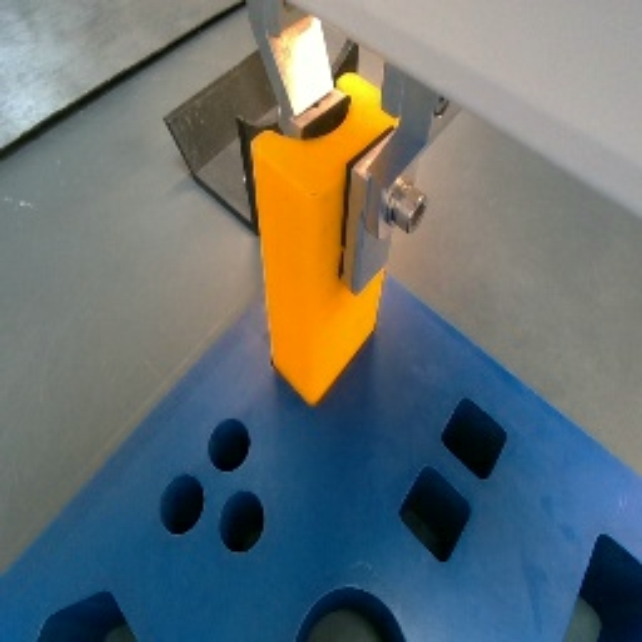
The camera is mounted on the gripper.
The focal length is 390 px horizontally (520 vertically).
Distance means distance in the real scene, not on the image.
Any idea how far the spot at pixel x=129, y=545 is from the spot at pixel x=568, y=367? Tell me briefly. Somewhere around 25.5 centimetres.
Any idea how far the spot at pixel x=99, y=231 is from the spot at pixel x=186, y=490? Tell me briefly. Somewhere around 20.5 centimetres.
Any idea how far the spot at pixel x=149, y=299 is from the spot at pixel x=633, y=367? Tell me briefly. Somewhere around 32.0 centimetres.
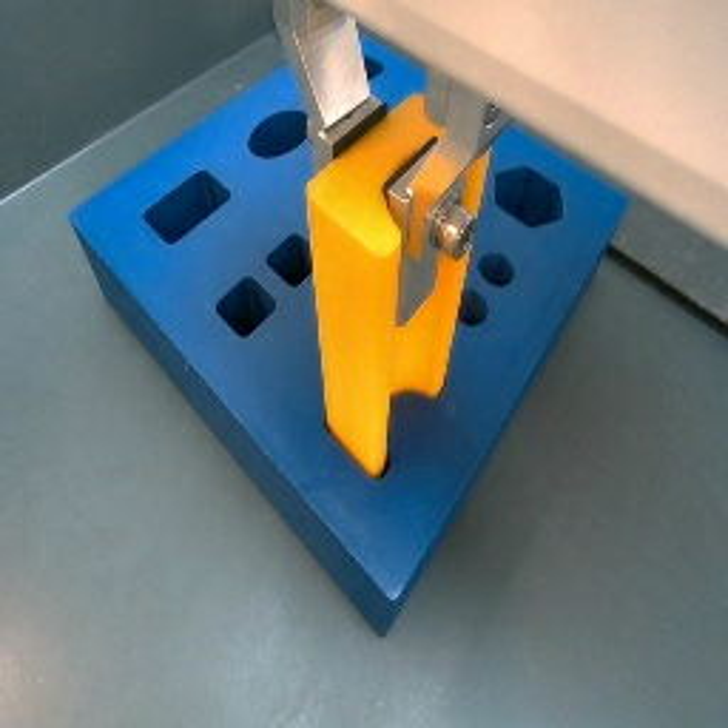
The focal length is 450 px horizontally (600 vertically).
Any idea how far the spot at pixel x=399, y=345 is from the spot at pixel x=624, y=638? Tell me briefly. Somewhere around 14.5 centimetres.
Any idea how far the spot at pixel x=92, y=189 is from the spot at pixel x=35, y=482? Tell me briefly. Somewhere around 17.9 centimetres.
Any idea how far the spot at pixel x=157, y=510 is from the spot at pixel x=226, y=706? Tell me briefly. Somewhere around 7.8 centimetres.
